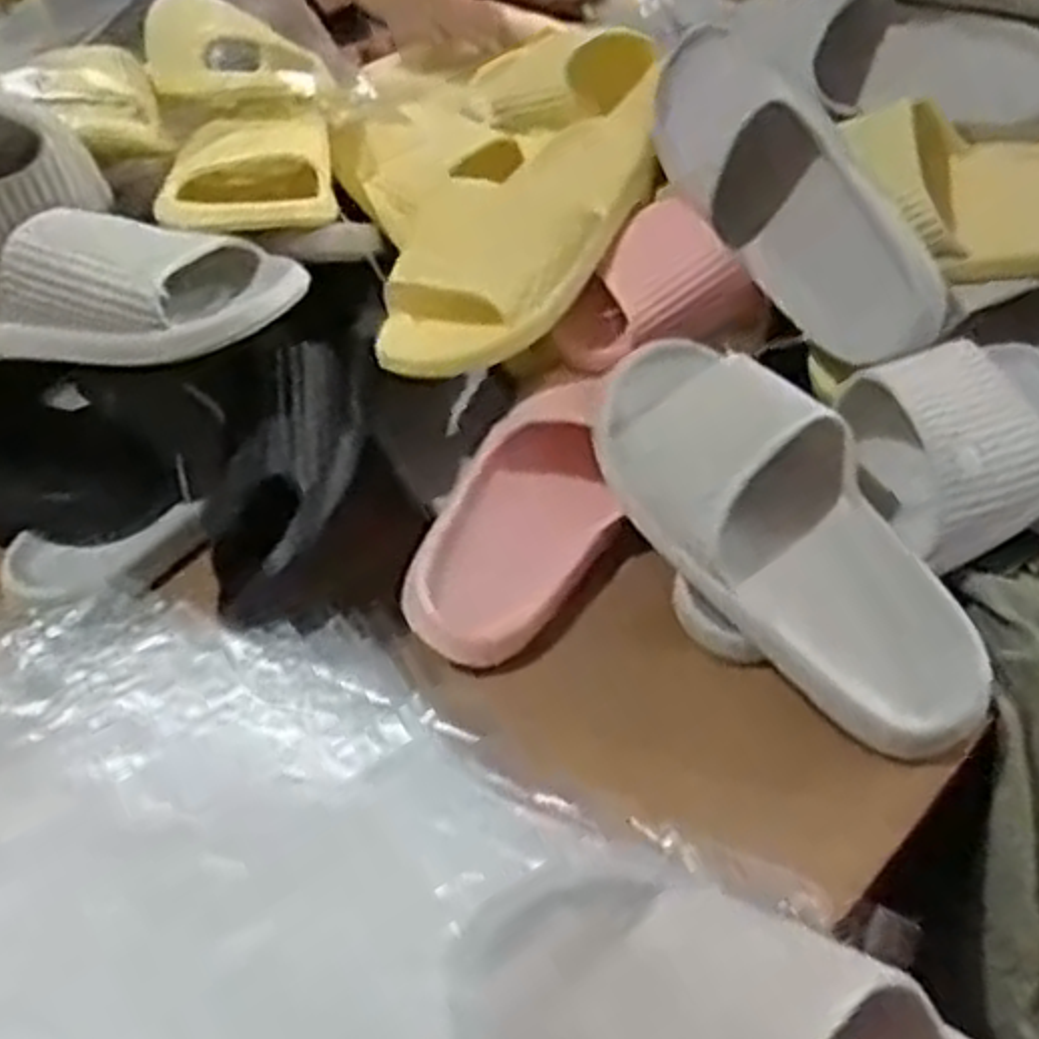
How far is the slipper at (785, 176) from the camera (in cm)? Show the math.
Edge pixels: (670, 53), (923, 348)
True size parallel to the image plane: about 23.6 cm
Size in pixels = sqrt((923 - 670)^2 + (348 - 53)^2) = 389 px
Focal length: about 1250 px
Distance from the camera = focal length * true size / size in pixels = 1250 * 23.6 / 389 = 75.8 cm
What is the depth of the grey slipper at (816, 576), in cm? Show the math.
Edge pixels: (633, 354), (968, 744)
True size parallel to the image plane: about 26.2 cm
Size in pixels = sqrt((968 - 633)^2 + (744 - 354)^2) = 514 px
Distance from the camera = focal length * true size / size in pixels = 1250 * 26.2 / 514 = 63.7 cm
